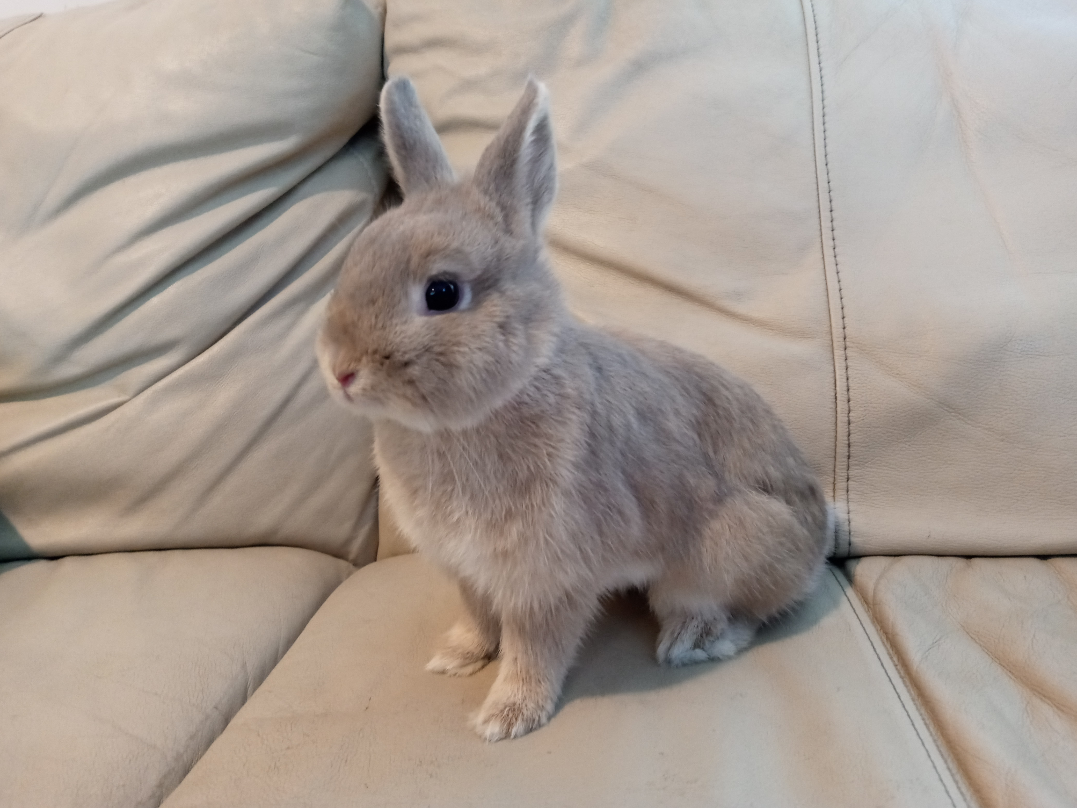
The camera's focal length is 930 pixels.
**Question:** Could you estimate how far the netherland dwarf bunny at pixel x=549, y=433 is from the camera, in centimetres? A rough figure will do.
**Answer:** ~32 cm

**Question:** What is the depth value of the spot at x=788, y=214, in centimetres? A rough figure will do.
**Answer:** ~42 cm

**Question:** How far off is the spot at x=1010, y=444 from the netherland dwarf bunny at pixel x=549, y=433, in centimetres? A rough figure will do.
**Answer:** ~21 cm

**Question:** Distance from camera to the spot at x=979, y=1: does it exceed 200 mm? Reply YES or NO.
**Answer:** YES

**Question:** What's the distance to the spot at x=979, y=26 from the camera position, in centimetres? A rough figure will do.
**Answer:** ~42 cm

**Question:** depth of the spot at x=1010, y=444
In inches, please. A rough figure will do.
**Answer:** ~16 in

